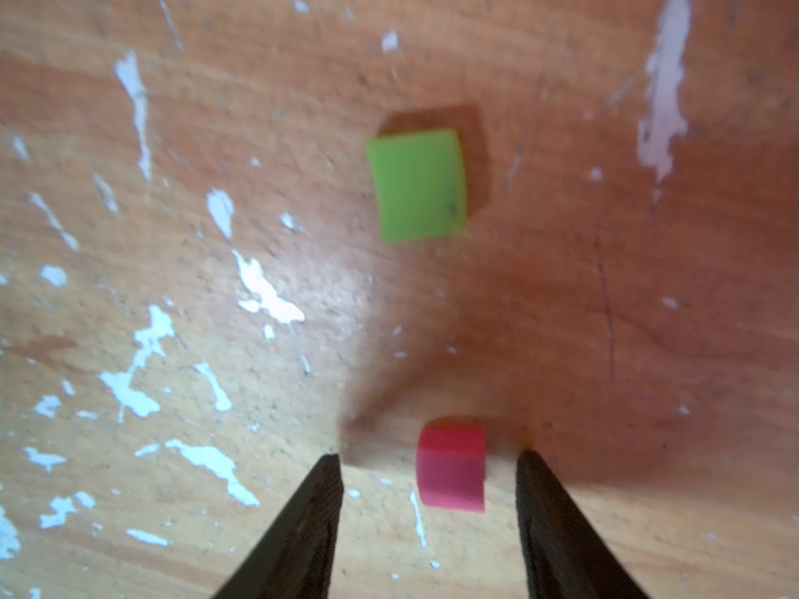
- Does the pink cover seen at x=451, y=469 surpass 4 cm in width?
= no
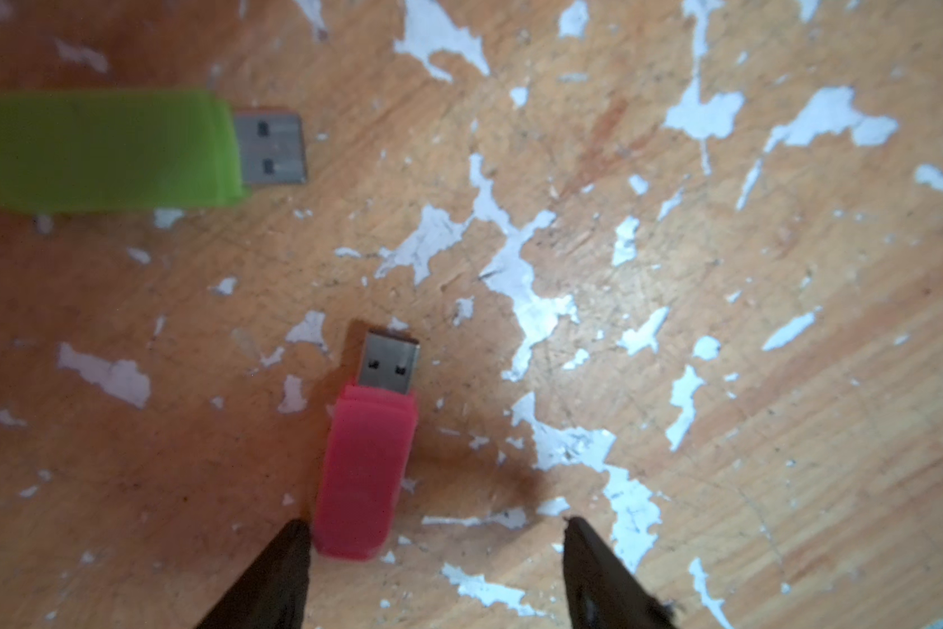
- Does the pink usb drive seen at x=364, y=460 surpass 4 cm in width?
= no
